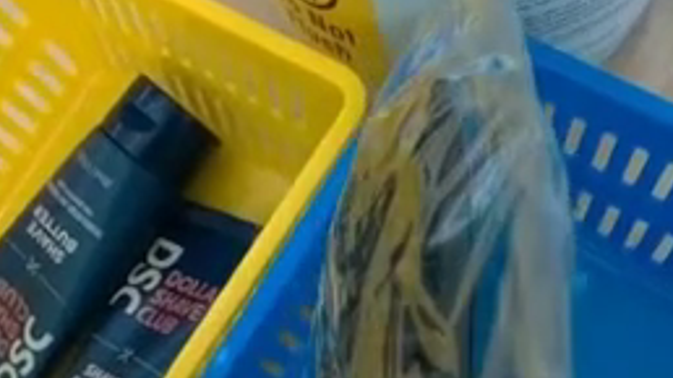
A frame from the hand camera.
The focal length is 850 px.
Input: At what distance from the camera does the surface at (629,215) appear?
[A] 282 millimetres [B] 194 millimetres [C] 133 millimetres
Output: B
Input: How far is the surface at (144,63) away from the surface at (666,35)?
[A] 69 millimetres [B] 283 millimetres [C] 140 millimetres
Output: C
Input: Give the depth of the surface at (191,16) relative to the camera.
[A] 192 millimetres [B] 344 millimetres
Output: A
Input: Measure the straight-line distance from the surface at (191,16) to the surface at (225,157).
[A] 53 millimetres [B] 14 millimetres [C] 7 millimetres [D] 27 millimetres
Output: A
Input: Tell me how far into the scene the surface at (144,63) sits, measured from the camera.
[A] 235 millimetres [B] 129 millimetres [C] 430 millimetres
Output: A
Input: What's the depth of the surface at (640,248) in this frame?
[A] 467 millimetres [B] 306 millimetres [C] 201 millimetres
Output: C
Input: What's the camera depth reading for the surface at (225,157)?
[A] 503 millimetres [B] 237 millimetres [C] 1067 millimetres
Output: B
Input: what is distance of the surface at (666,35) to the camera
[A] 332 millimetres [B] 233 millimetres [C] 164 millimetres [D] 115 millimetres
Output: B
